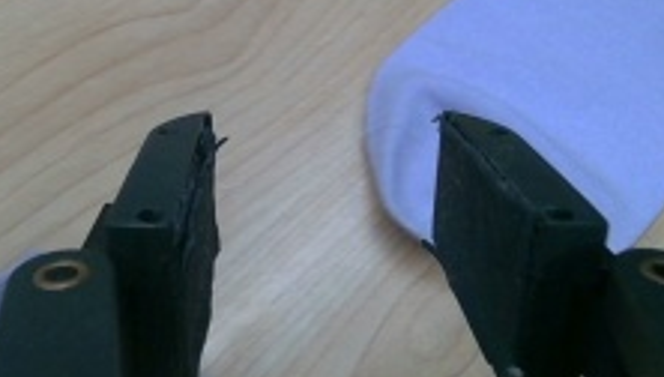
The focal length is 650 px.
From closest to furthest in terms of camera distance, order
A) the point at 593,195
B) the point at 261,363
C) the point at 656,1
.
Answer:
the point at 261,363 < the point at 593,195 < the point at 656,1

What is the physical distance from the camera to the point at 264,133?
0.183 meters

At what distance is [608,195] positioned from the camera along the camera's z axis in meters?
0.180

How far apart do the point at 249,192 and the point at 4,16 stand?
0.100 metres

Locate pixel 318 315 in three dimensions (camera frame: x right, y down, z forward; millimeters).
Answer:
(-4, 31, 163)

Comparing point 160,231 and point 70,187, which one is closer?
point 160,231

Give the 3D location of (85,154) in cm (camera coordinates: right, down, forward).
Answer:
(-6.9, -1.0, 17.6)

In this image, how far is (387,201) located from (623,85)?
0.083 m

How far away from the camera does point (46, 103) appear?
0.594ft

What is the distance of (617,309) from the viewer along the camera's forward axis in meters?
0.072

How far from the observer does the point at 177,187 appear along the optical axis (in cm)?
8.1

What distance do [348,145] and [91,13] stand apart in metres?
0.092

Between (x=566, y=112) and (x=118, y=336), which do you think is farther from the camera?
(x=566, y=112)

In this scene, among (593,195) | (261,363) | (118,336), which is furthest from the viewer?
(593,195)

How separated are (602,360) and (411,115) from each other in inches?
4.45

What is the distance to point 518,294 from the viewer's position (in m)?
0.080

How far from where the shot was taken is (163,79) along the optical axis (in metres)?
0.188

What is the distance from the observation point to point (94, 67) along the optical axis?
188 mm

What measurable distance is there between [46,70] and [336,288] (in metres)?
0.107

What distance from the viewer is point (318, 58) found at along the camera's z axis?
0.196 meters

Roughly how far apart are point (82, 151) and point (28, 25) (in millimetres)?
51

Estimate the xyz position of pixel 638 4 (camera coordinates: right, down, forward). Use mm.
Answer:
(96, -59, 213)

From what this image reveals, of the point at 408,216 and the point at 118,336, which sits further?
the point at 408,216
